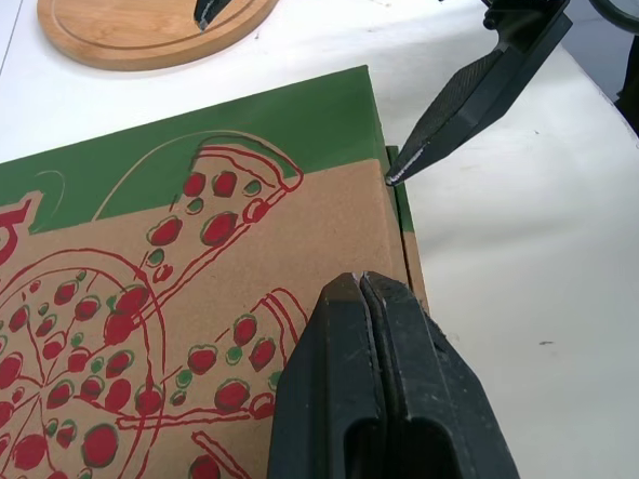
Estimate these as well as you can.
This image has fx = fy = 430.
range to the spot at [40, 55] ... 333 mm
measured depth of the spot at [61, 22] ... 343 mm
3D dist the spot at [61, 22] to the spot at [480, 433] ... 418 mm
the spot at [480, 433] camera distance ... 57 mm
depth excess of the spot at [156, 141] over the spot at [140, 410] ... 55 mm
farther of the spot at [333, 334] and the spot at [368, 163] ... the spot at [368, 163]
